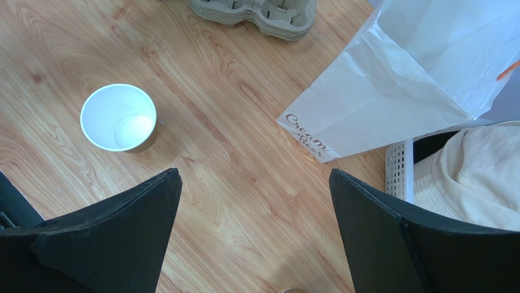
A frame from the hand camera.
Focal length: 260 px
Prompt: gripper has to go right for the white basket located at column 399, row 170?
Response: yes

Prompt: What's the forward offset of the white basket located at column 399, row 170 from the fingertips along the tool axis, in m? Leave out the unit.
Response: 0.150

